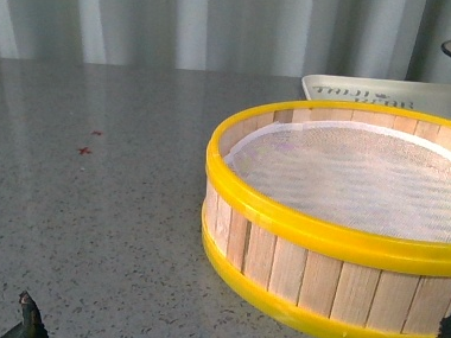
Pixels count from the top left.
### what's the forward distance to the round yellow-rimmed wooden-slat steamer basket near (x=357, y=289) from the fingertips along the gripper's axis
about 4 inches

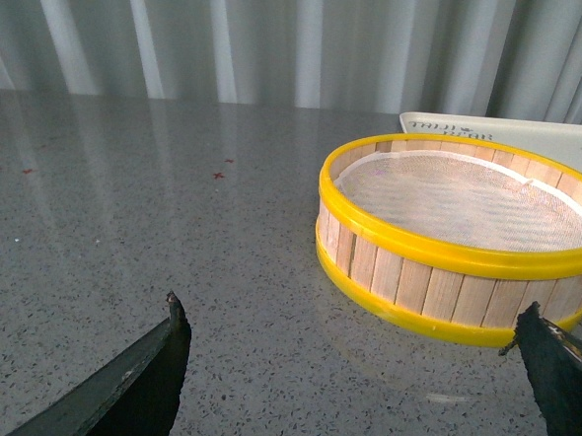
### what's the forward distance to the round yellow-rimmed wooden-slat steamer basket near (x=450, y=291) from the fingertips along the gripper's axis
about 4 inches

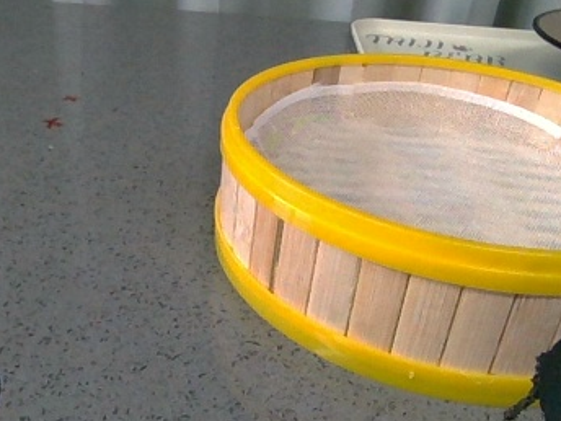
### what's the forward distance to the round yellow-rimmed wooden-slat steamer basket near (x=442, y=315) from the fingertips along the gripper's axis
about 4 inches

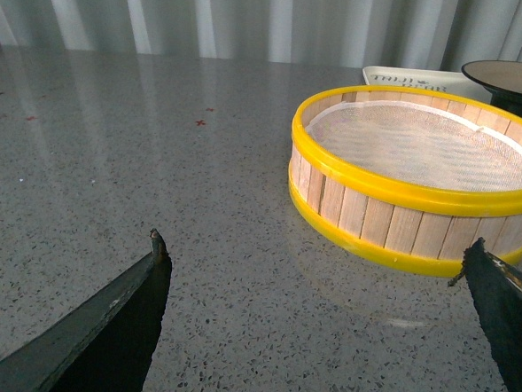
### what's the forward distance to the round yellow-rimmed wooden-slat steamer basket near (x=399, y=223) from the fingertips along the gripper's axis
about 4 inches

